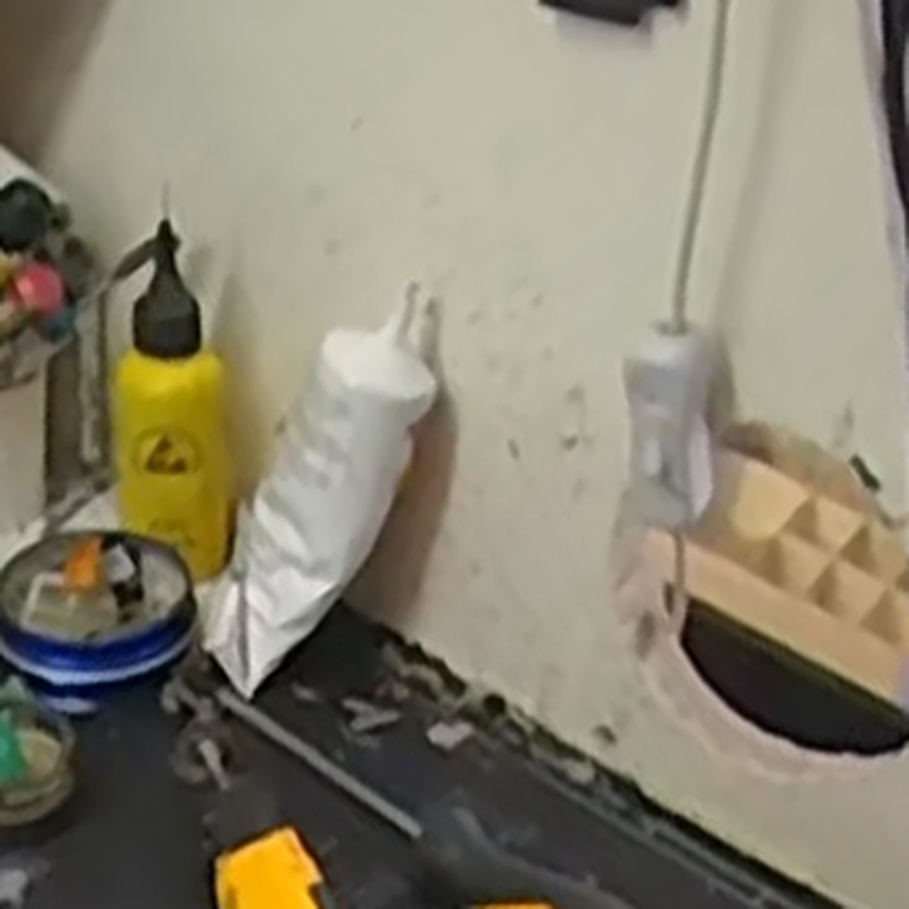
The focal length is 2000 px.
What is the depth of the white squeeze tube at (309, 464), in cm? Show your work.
Opposite edges: (420, 286), (234, 686)
Actual size ≈ 13.2 cm
Apparent size = √((420 − 234)² + (686 − 286)²) = 441 px
Depth = focal length × actual size / apparent size = 2000 × 13.2 / 441 = 59.9 cm
